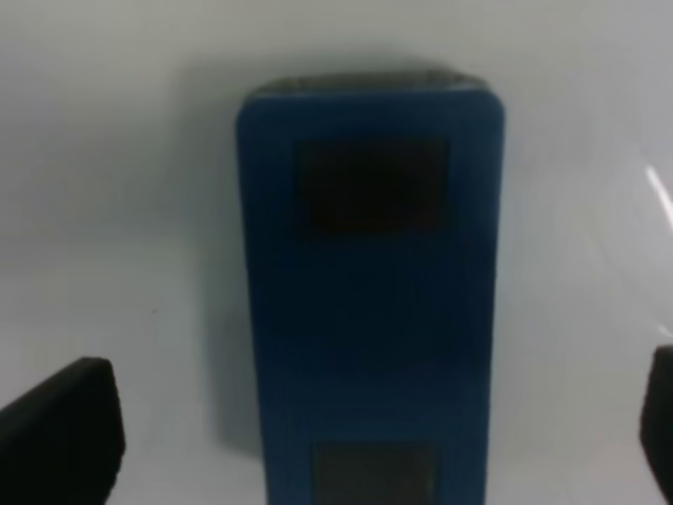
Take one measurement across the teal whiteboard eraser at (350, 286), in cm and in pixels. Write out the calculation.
Real span ≈ 4.7 cm
Edge pixels: (248, 286), (494, 286)
Span in pixels = 494 - 248 = 246 px
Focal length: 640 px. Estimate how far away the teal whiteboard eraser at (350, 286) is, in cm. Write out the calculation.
Distance = focal length * real span / span in pixels = 640 * 4.7 / 246 = 12.2 cm
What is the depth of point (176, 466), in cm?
15.8
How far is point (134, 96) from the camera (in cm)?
14.2
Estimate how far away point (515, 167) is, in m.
0.143
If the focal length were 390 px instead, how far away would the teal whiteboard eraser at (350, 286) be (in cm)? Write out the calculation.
Distance = focal length * real span / span in pixels = 390 * 4.7 / 246 = 7.5 cm
